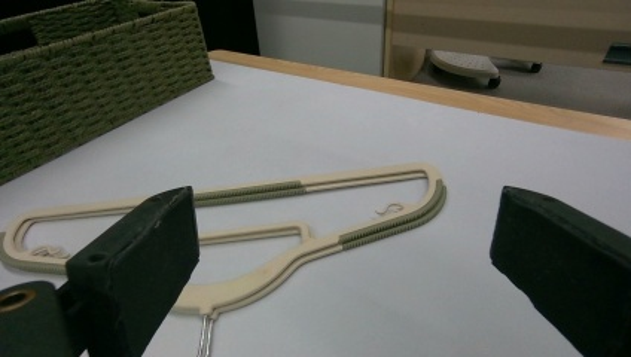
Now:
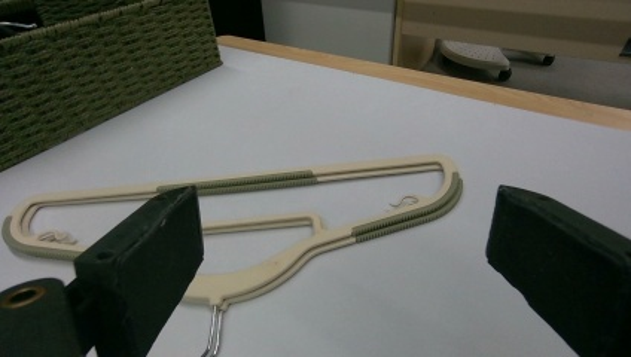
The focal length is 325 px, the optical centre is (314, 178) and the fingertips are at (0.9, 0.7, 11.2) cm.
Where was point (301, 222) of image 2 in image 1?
[289, 231]
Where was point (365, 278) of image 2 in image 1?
[352, 285]
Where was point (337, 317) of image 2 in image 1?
[325, 323]
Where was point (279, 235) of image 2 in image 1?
[268, 245]
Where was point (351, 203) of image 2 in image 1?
[339, 211]
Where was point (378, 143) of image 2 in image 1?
[365, 153]
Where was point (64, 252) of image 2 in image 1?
[57, 266]
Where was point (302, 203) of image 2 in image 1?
[291, 212]
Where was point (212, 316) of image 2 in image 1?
[203, 325]
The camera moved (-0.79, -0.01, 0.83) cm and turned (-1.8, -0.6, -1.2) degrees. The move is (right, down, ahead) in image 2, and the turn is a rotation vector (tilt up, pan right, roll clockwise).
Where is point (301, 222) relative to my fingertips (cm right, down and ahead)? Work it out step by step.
Match in image 1: (289, 231)
Lens distortion: small
Without the rotation = (289, 231) rotated by (1.8, 0.6, 1.2) degrees = (292, 220)
Parallax in x = 292 - 301 = -9 px, too small to triangulate
Depth ≈ 27.1 cm
Right of the camera = (x - centre x) * depth / focal length = (301 - 314) * 27.1 / 325 = -1.1 cm
Down from the camera = (y - centre y) * depth / focal length = (222 - 178) * 27.1 / 325 = 3.7 cm
Offset = (right, down, depth) - fingertips = (-1.1, 3.7, 27.1) - (0.9, 0.7, 11.2) = (-2.0, 3.0, 15.9) cm
Between the fingers? no
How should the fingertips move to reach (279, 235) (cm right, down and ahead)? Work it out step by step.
Match in image 1: (268, 245)
Lens distortion: small
Without the rotation = (268, 245) rotated by (1.8, 0.6, 1.2) degrees = (270, 233)
Parallax in x = 270 - 279 = -9 px, too small to triangulate
Depth ≈ 26.4 cm
Right of the camera = (x - centre x) * depth / focal length = (279 - 314) * 26.4 / 325 = -2.8 cm
Down from the camera = (y - centre y) * depth / focal length = (235 - 178) * 26.4 / 325 = 4.6 cm
Offset = (right, down, depth) - fingertips = (-2.8, 4.6, 26.4) - (0.9, 0.7, 11.2) = (-3.7, 3.9, 15.2) cm
Between the fingers? no
